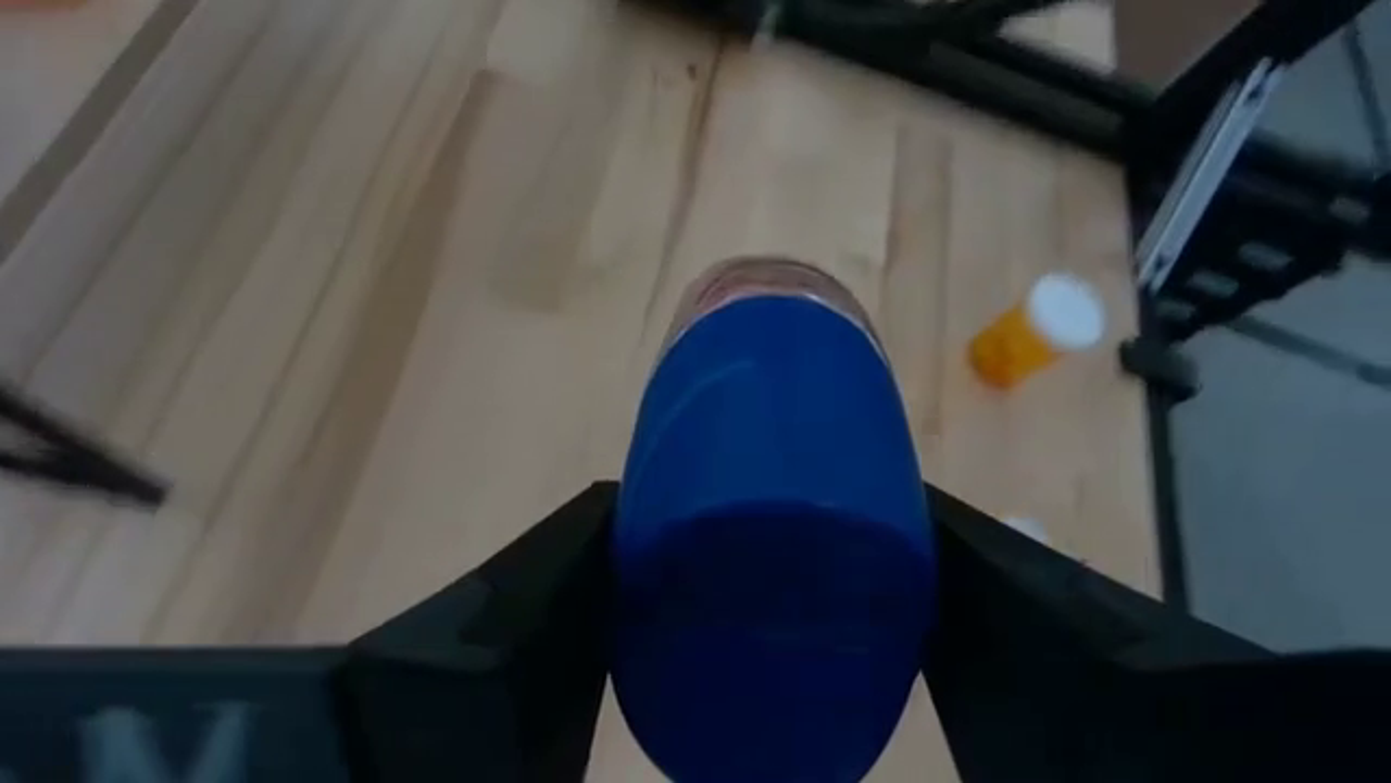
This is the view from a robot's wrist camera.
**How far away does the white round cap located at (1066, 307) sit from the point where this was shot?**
It's 39.2 centimetres away.

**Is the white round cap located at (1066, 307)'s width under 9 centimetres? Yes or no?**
yes

